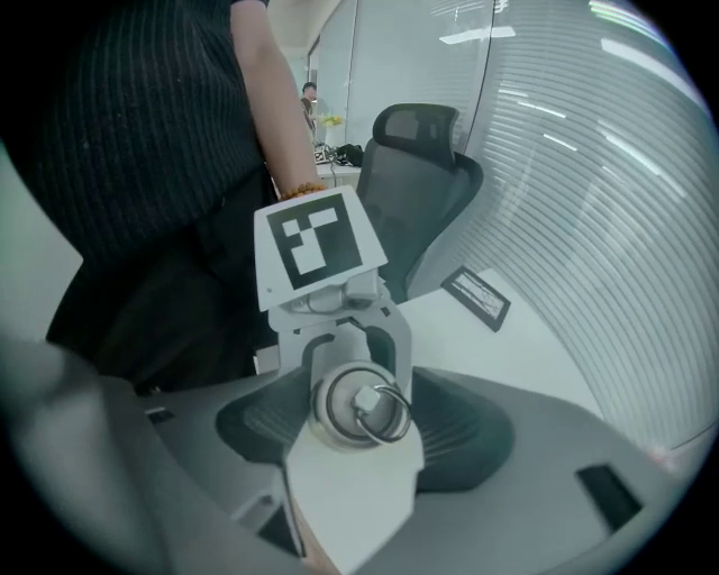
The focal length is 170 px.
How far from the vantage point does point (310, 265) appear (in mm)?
108

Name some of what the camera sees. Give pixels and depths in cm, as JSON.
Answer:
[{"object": "lid", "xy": [360, 410], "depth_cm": 8.3}]

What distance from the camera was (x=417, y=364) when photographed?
242mm

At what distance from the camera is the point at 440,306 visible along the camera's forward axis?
0.315 m

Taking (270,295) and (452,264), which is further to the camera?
(452,264)

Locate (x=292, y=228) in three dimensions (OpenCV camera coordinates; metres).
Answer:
(-0.043, -0.036, 0.101)

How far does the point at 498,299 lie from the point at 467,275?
90mm

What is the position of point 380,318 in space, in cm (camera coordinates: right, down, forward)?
(1.8, 3.1, 15.5)

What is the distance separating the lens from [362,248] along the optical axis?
11.8cm

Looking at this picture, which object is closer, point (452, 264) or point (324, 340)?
point (324, 340)

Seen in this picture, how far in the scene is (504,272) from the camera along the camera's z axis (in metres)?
0.403

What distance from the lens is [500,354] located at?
0.824ft

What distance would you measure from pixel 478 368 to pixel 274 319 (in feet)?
1.016

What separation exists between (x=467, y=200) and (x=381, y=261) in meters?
0.403

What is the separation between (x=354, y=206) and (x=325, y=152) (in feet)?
3.385

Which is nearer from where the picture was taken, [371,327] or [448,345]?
[371,327]

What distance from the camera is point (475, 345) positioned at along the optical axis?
263 millimetres

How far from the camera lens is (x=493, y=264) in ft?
1.417
